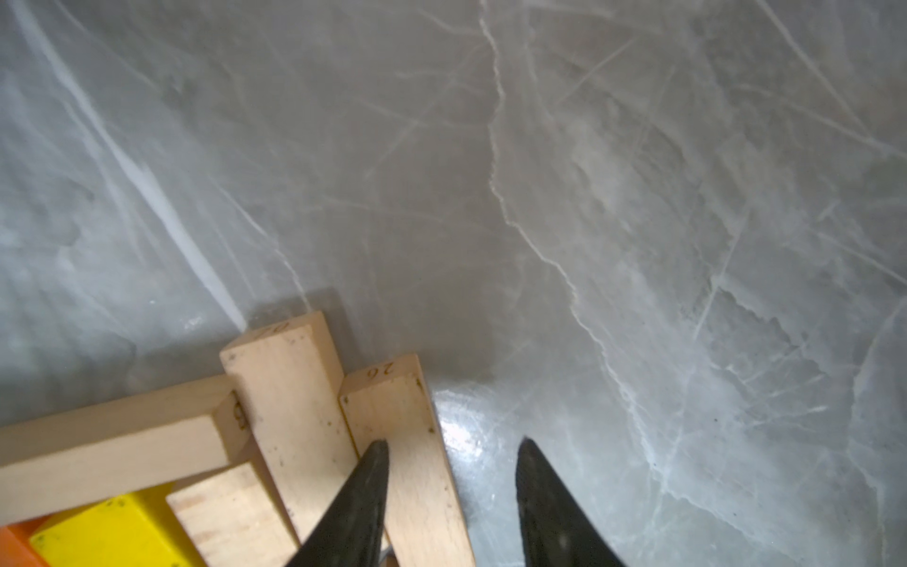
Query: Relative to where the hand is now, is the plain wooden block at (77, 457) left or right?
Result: left
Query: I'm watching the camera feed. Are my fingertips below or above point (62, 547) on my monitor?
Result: above
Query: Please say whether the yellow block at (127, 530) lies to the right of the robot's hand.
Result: no
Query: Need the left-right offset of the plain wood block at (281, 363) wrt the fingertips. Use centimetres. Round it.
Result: 5 to the left
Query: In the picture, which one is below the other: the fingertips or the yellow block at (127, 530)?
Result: the yellow block at (127, 530)
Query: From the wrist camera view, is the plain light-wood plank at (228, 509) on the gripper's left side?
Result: yes
